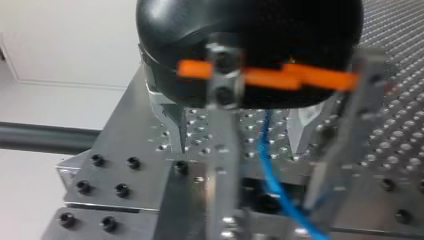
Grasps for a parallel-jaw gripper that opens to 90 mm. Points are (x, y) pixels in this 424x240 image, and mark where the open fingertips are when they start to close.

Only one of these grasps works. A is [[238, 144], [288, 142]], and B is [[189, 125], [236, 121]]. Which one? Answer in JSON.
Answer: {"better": "A", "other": "misses"}

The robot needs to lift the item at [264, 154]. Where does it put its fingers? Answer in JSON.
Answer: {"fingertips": [[248, 141], [279, 145]]}

